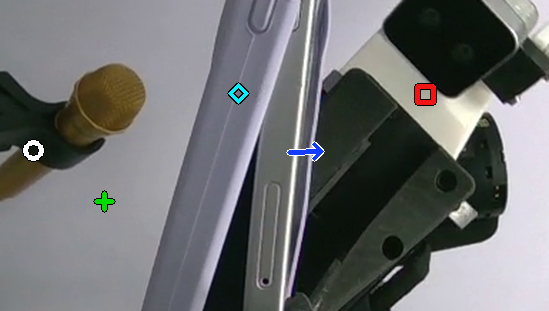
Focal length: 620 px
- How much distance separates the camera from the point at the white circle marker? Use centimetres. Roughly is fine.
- 50 centimetres.
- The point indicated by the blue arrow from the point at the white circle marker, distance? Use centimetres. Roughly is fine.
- 35 centimetres.
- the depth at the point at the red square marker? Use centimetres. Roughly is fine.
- 24 centimetres.
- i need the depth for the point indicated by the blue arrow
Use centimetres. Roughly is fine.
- 22 centimetres.
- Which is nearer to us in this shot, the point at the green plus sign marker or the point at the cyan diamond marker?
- The point at the cyan diamond marker.
